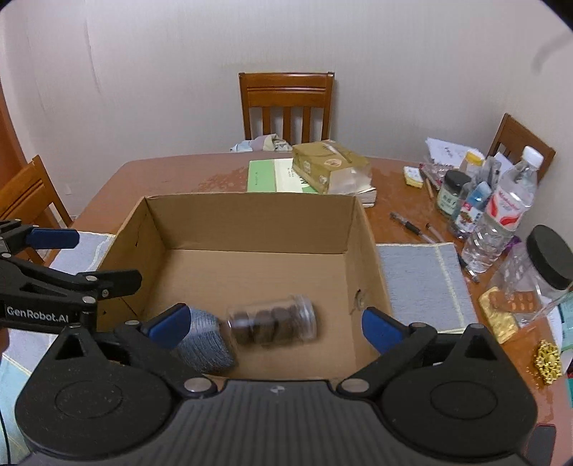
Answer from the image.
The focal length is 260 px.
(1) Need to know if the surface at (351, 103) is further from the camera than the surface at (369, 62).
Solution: Yes.
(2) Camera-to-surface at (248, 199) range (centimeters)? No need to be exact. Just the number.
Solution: 33
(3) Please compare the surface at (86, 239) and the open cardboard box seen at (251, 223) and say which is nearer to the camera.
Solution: open cardboard box seen at (251, 223)
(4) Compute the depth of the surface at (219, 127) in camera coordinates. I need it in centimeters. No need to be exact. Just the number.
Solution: 113
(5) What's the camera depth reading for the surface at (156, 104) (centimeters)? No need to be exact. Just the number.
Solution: 105
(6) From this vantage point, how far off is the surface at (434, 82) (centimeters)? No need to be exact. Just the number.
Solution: 86
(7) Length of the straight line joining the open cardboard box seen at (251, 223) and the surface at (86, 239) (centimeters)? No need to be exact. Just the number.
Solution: 35
